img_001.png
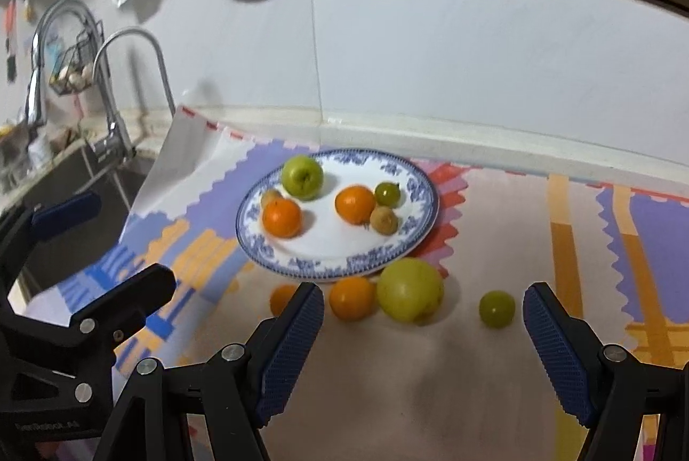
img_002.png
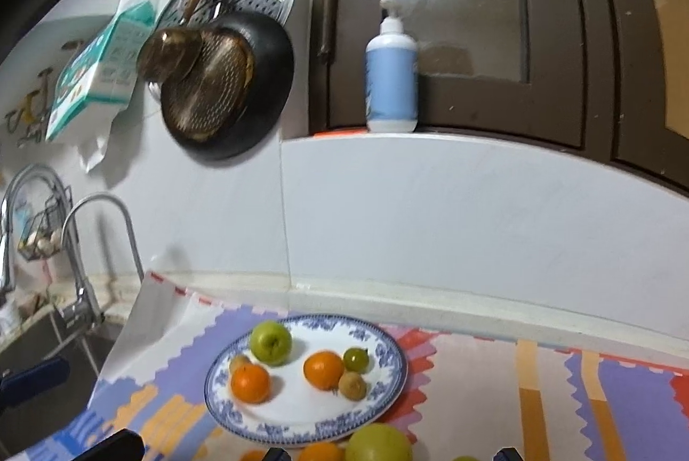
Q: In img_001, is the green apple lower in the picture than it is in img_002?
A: No
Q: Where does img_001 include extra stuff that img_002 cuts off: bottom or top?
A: Bottom
